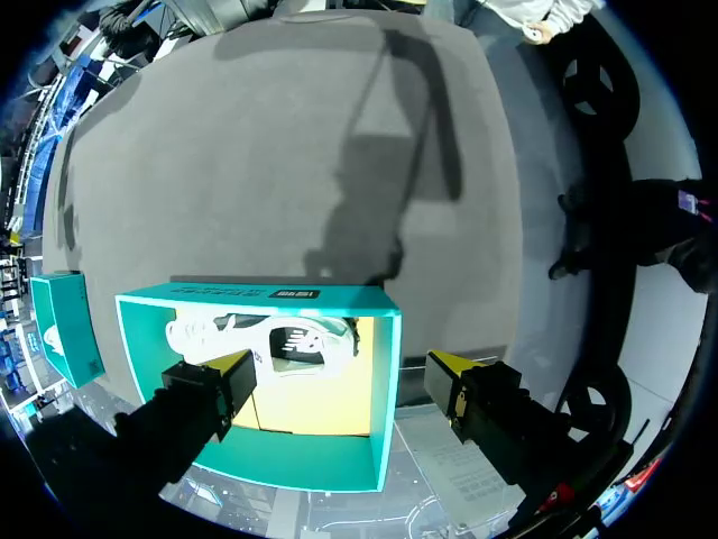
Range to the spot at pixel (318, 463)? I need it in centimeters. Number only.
29.3
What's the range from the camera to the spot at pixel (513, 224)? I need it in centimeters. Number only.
34.8
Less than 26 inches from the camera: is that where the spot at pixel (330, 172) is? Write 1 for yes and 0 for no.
1
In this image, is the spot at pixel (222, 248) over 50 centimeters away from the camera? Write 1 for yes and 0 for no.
0
